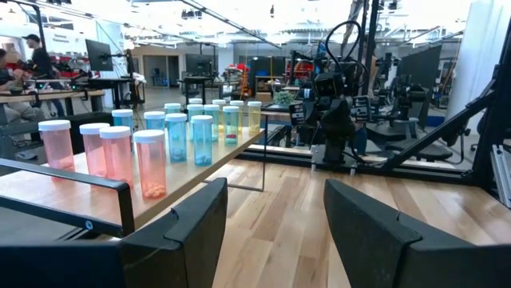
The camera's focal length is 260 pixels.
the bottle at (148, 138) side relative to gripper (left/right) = left
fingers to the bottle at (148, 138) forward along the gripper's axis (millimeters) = 126
